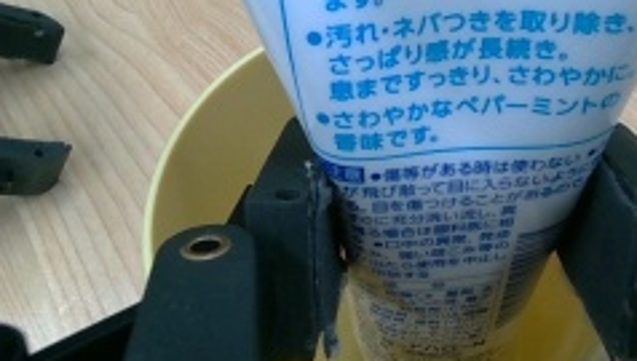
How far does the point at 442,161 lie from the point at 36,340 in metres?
0.183

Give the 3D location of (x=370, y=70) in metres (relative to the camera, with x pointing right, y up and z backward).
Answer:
(0.006, 0.012, -0.064)

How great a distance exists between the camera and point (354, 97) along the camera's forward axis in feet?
0.219

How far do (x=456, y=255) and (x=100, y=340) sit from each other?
0.048m

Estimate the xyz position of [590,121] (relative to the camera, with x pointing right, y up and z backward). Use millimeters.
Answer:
(33, 7, -66)

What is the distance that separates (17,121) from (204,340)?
0.239 meters

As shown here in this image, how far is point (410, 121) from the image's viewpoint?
6.9 centimetres

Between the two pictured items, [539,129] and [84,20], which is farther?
[84,20]

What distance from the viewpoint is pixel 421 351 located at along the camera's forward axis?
111mm

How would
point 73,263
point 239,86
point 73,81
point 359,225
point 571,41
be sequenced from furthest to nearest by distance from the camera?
point 73,81 > point 73,263 > point 239,86 > point 359,225 > point 571,41

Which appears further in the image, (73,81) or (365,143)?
(73,81)

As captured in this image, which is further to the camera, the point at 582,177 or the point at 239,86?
the point at 239,86

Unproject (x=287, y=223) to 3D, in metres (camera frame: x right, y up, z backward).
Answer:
(-0.004, -0.005, -0.076)

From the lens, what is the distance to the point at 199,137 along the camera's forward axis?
0.348ft

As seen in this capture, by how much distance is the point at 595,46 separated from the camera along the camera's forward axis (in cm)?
5.8

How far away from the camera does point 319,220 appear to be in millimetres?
79

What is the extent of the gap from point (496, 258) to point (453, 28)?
4.1 centimetres

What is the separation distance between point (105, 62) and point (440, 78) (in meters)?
0.239

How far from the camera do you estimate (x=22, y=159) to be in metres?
0.217

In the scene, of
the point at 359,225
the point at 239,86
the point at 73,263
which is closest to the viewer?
the point at 359,225

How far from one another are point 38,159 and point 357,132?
0.591 feet

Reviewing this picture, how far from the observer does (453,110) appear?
6.7 centimetres

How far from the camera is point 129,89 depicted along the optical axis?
0.862ft
